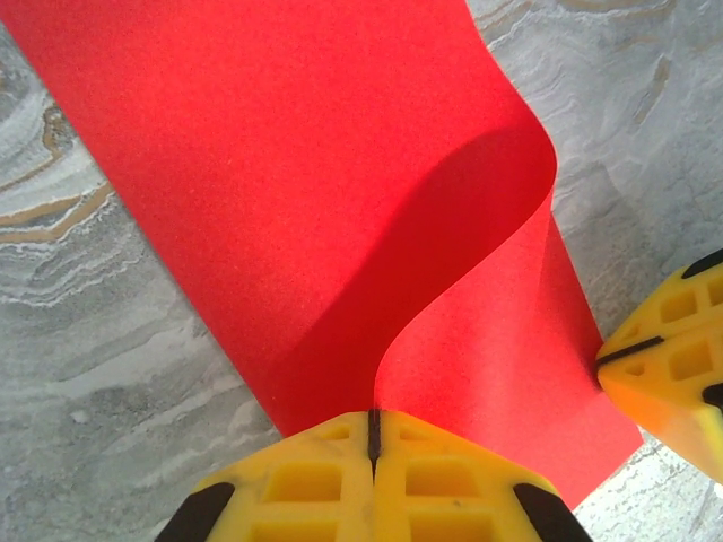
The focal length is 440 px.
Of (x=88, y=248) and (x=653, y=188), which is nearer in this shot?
(x=88, y=248)

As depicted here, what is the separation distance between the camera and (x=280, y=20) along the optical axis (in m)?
0.096

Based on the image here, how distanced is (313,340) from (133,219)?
1.81 inches

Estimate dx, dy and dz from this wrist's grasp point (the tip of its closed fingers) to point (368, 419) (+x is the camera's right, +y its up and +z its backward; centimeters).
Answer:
(-0.1, 0.7, 0.9)

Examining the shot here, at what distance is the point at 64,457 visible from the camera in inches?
3.45

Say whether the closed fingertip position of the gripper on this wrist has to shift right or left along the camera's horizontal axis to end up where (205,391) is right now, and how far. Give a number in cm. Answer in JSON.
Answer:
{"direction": "left", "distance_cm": 3.7}

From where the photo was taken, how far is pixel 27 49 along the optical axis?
0.264 feet

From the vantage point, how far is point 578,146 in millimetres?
129

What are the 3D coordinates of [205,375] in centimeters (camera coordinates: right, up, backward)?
(-3.5, -2.3, -9.6)

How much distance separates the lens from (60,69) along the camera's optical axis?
8.2 cm

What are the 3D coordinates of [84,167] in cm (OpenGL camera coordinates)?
(-5.5, 2.0, -8.5)

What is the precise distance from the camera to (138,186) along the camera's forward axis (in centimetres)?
8.8

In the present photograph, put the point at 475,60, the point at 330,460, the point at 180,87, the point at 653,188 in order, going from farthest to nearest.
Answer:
the point at 653,188
the point at 475,60
the point at 180,87
the point at 330,460

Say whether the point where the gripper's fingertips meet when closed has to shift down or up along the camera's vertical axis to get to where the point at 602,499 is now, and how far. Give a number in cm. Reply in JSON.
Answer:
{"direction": "down", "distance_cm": 4.0}

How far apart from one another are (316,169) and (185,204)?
1.15 inches

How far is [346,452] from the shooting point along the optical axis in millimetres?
71

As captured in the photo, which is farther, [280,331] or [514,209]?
[514,209]

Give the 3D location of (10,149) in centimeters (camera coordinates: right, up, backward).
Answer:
(-6.6, 2.2, -8.1)

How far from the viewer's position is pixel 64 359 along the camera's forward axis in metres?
0.086

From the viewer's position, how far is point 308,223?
10.1 cm

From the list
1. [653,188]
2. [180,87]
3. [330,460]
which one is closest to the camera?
[330,460]

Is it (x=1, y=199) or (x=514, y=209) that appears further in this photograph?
(x=514, y=209)

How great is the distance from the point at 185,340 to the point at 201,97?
0.167ft

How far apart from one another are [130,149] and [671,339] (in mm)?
138

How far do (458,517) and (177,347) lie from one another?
0.066m

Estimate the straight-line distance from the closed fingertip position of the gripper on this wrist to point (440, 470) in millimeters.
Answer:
26

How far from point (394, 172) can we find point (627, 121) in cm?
8.1
